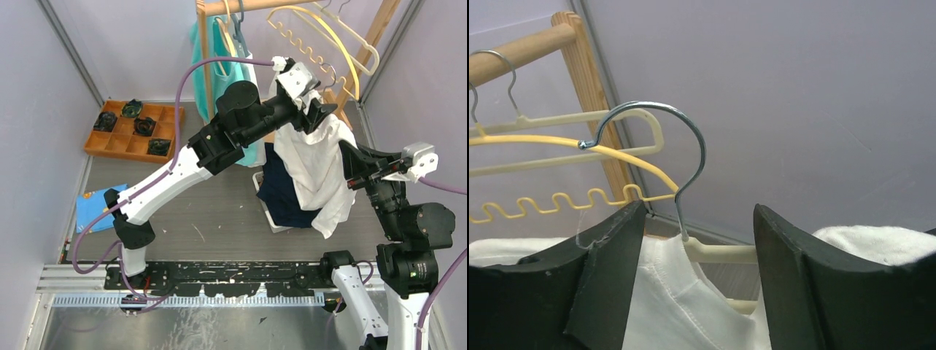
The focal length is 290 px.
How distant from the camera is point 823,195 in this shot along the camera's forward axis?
615mm

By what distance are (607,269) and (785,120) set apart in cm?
52.4

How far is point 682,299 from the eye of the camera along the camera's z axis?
148 mm

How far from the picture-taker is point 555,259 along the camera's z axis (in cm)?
7.4

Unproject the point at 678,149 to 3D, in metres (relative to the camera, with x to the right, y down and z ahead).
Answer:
(-0.064, -0.069, 0.742)

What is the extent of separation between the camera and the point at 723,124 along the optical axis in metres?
0.629

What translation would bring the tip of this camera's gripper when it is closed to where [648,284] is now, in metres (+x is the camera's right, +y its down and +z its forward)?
(-0.026, 0.040, 0.001)

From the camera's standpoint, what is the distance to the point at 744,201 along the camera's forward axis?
2.420ft

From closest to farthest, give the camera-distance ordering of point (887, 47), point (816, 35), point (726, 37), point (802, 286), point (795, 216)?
point (802, 286) < point (887, 47) < point (816, 35) < point (726, 37) < point (795, 216)

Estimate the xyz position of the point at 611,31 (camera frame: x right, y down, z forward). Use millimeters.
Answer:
(-202, -319, 624)

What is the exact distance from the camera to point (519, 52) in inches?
13.31

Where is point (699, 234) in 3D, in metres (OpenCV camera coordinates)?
(-0.010, 0.165, 0.813)

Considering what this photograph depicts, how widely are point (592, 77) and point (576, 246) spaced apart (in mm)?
443

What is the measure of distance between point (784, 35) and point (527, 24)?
1.566ft

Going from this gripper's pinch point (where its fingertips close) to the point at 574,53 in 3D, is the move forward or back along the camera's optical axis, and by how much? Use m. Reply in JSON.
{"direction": "forward", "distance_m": 0.292}

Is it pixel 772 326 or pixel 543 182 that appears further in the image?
pixel 543 182

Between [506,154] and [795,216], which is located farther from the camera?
[795,216]

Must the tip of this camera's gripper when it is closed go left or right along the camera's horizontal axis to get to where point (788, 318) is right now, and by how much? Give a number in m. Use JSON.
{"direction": "right", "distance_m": 0.028}

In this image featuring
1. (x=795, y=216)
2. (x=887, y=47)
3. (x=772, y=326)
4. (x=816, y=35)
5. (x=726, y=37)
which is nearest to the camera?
(x=772, y=326)

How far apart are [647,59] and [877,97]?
1.493 feet

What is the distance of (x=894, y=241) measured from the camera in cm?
13.9

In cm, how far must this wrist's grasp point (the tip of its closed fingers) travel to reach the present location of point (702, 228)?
73.7

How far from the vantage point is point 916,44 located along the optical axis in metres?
0.397

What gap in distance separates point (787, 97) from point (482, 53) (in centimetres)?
45.4

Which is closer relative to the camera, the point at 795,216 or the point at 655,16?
the point at 655,16

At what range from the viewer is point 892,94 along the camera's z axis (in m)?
0.445

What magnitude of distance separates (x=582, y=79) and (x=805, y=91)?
0.382m
